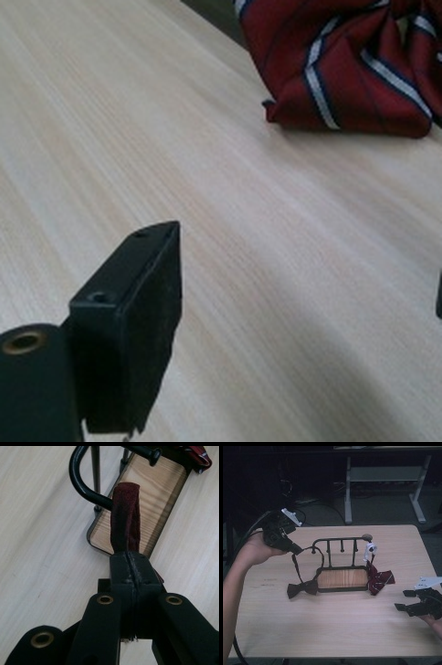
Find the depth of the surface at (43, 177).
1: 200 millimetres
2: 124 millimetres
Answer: 1: 200 millimetres
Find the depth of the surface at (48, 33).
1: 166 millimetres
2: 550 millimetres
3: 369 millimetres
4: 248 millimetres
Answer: 4: 248 millimetres
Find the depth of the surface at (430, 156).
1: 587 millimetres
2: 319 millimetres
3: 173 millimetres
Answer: 3: 173 millimetres
